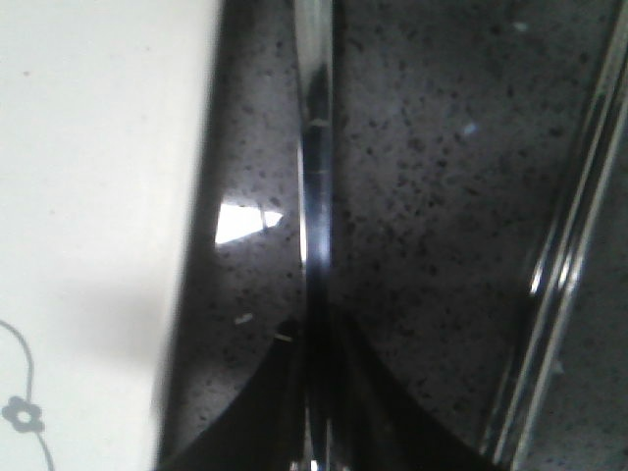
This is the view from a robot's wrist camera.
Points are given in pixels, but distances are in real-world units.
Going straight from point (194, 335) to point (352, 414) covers 6.1 cm.
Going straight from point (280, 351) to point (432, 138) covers 6.0 cm.
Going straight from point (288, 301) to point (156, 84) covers 6.2 cm.
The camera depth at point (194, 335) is 12.8 cm.
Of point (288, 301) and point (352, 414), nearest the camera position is point (352, 414).
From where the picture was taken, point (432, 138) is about 11.5 cm away.
